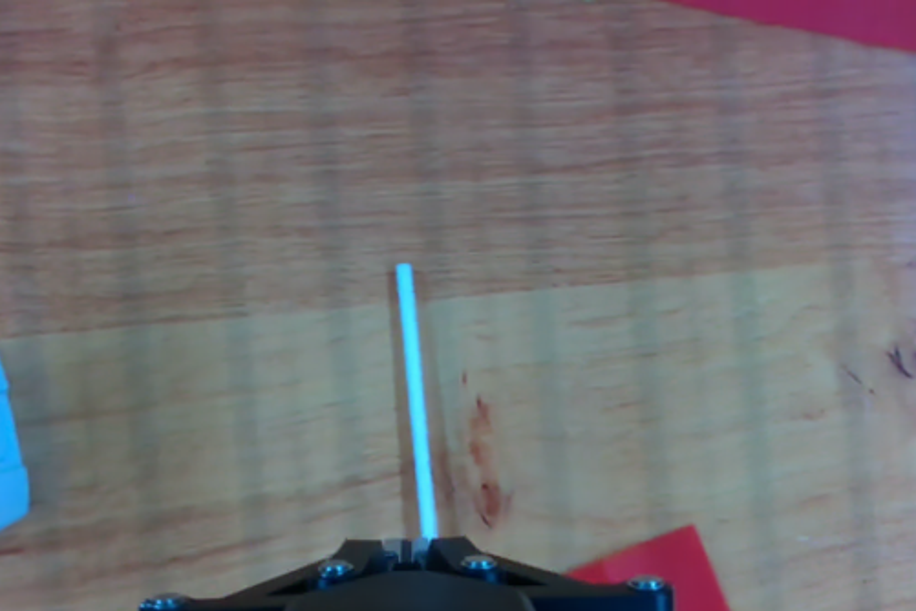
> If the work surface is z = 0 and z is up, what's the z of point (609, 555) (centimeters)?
Around 0.0 cm.
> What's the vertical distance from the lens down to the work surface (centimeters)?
Around 32.5 cm.
